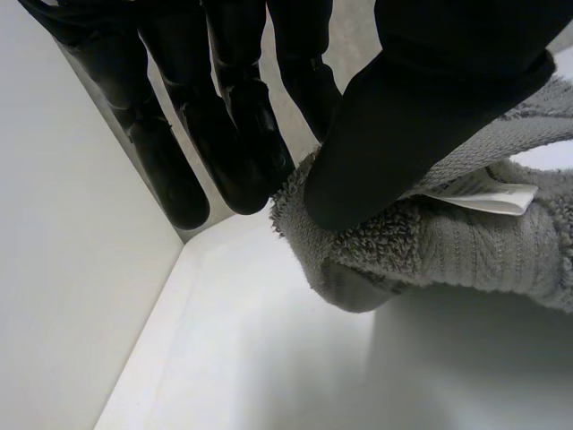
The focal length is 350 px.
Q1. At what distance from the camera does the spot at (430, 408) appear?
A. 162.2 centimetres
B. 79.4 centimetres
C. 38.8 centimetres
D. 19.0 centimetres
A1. D

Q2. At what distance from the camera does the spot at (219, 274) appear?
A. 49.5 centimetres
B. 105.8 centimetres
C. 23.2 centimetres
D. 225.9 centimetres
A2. A

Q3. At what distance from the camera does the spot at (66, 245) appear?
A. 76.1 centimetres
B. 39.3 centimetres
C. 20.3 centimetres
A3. B

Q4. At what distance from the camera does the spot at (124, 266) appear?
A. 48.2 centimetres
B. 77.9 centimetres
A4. A

